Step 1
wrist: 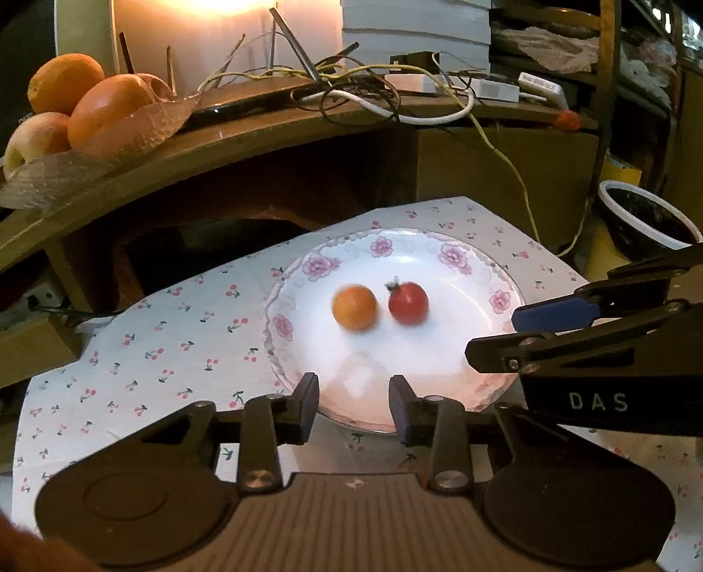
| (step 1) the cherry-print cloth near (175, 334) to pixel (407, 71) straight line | 55.1 cm |
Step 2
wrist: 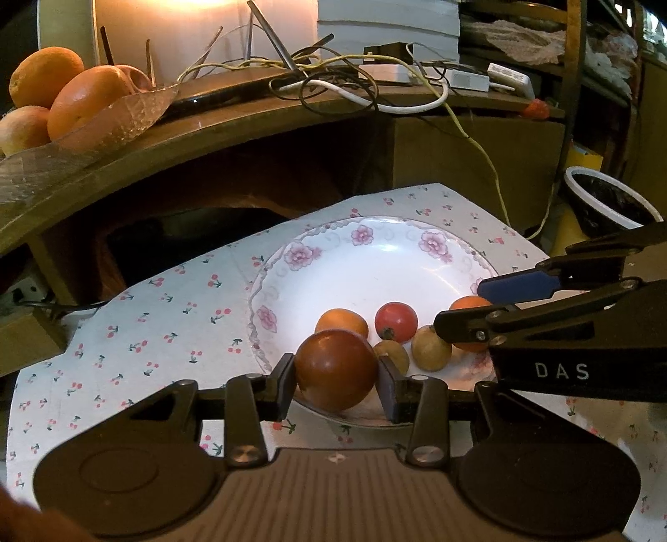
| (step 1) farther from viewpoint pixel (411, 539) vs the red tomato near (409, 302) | the red tomato near (409, 302) |
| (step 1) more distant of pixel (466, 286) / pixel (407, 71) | pixel (407, 71) |
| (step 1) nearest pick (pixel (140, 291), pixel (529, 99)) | pixel (140, 291) |
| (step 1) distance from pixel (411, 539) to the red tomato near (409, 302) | 18.8 cm |
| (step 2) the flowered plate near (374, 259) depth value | 26.7 cm |
